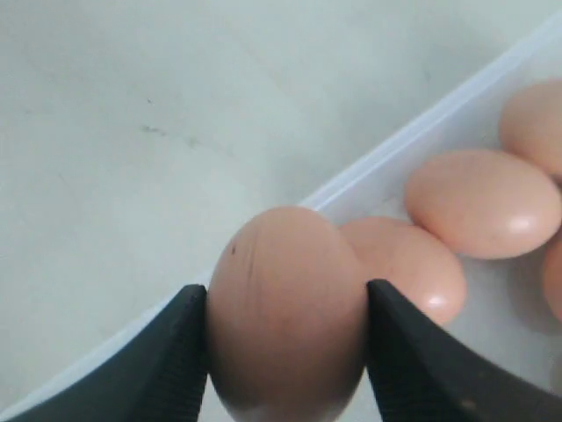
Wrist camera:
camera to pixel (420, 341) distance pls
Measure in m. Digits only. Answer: 0.084
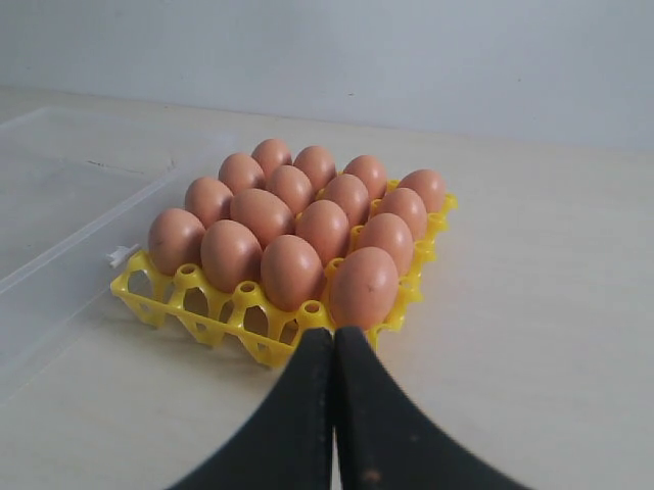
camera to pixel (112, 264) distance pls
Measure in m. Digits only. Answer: 0.372
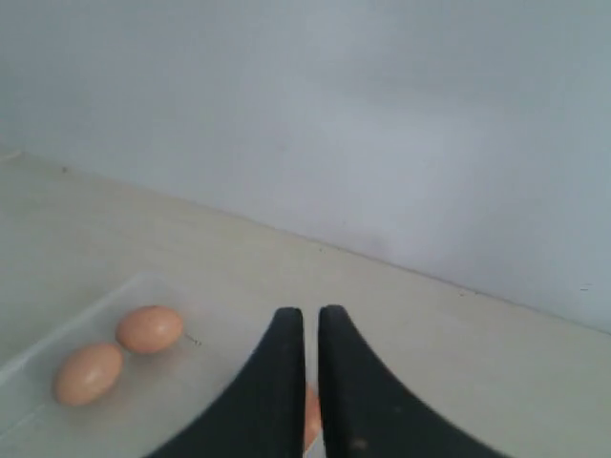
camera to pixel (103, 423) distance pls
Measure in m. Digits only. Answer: 0.384
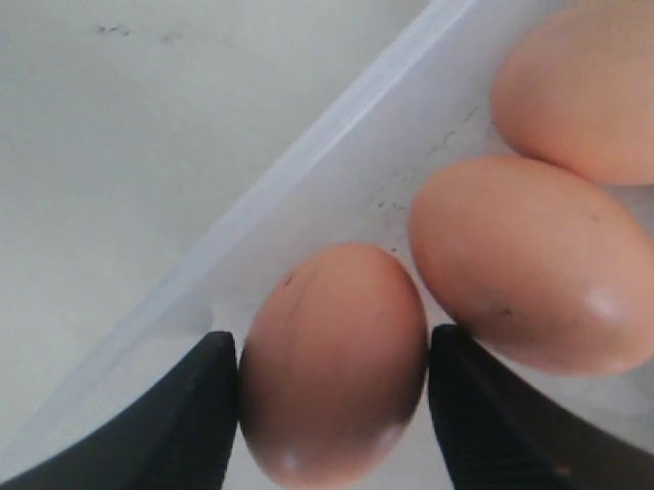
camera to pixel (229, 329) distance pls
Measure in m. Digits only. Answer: 0.162
